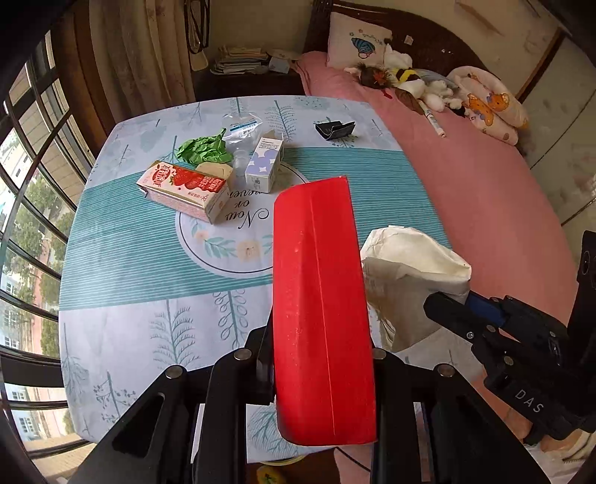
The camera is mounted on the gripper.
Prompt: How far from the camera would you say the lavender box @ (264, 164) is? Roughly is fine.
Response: 0.29 m

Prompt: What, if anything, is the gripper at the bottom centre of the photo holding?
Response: The gripper is holding an elongated red object that resembles a box.

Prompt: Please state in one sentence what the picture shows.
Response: The picture shows a bedroom in which a black gripper holds a red object over a cloth-covered table beside a pink bed.

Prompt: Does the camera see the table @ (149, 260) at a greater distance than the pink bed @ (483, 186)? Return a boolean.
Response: False

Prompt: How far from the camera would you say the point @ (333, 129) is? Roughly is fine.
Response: 0.36 m

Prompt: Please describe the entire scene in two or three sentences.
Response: A table with a patterned white and teal cloth stands beside a barred window, holding a few small cartons, a crumpled green item, a clear plastic item and a small black object. To the right is a bed with pink bedding, with a pillow and plush toys near its dark wooden headboard. In the foreground, black gripper jaws hold a red object, and a second black device is visible at the right beside an open cream-coloured bag.

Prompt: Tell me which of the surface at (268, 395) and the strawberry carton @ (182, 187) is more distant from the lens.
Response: The strawberry carton @ (182, 187)

